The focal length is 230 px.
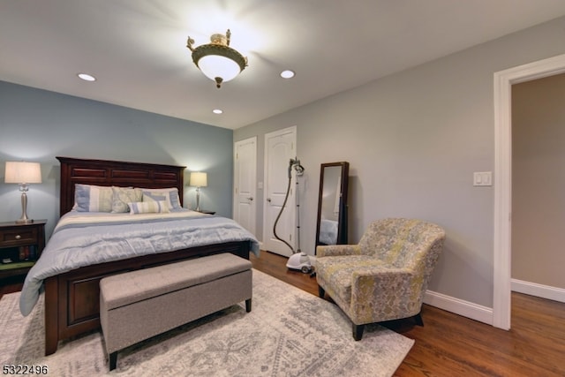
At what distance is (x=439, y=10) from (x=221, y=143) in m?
4.06

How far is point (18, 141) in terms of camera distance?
3.04m

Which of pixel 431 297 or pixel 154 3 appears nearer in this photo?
pixel 154 3

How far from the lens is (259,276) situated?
3.00m

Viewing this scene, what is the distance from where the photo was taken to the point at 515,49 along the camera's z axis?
6.31 feet

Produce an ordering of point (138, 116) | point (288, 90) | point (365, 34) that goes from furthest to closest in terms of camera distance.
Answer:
point (138, 116) > point (288, 90) > point (365, 34)

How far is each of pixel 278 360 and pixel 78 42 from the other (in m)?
3.11

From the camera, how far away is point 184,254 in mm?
2227

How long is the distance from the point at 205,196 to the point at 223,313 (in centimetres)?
296

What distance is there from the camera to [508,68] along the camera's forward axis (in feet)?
6.38

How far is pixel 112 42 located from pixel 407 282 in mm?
3227

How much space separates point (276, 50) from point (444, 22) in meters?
1.38

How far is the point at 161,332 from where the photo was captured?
1.66 m

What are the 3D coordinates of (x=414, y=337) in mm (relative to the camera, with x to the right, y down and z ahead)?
(1019, 1152, 1801)

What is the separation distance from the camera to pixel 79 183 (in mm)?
3344

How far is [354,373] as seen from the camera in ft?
4.71

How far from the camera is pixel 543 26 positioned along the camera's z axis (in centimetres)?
181

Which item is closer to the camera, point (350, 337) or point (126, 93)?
point (350, 337)

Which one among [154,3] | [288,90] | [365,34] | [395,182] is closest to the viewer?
[154,3]

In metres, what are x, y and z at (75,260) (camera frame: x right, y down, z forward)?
(-1.44, 0.50, 1.62)

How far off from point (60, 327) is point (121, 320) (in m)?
0.54

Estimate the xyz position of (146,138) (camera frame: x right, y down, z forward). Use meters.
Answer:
(-2.35, -0.87, 4.02)
